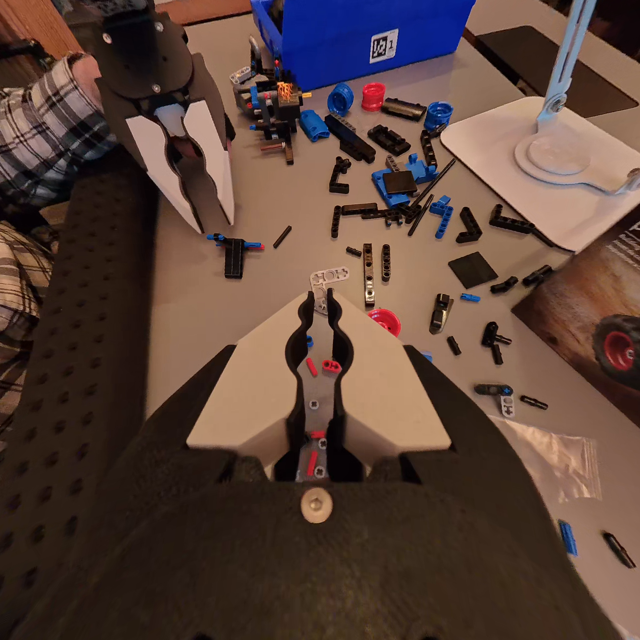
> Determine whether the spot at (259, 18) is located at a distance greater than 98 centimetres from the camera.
No.
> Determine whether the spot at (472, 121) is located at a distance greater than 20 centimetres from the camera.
Yes.
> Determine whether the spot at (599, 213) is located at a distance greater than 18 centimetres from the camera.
Yes.
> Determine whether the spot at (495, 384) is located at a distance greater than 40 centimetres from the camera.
No.
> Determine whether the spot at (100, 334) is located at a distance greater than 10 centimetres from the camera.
Yes.
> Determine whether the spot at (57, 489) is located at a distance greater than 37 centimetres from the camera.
No.
